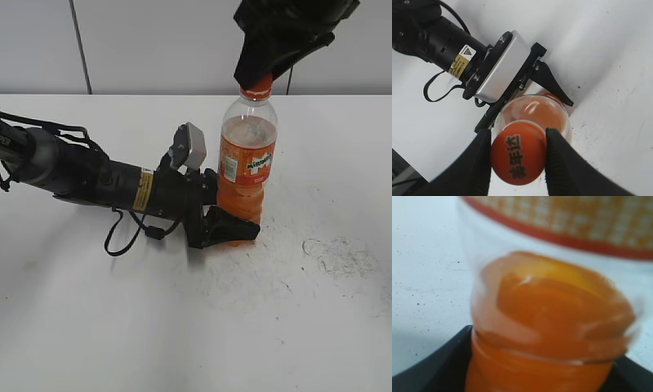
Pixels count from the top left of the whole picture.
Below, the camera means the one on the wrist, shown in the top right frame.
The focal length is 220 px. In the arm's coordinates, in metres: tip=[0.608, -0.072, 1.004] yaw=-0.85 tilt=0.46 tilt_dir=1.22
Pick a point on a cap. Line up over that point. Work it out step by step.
Cap: pixel (518, 157)
Where the gripper would land: (519, 147)
Error right in the image ≈ 0.002 m
Error up in the image ≈ -0.003 m
Image right, in the arm's axes = (cos(yaw), sin(yaw)) = (cos(-0.85), sin(-0.85)) = (0.660, -0.751)
Image up, in the arm's axes = (-sin(yaw), cos(yaw)) = (0.751, 0.660)
Move = error right × image right + error up × image up = 0.002 × (0.660, -0.751) + (-0.003) × (0.751, 0.660) = (-0.001, -0.003) m
Target = tip + move = (0.608, -0.072) + (-0.001, -0.003) = (0.607, -0.075) m
Length of the move = √((-0.001)² + (-0.003)²) = 0.003 m
Lined up to begin with (within 0.02 m)? 0.003 < 0.02, so yes
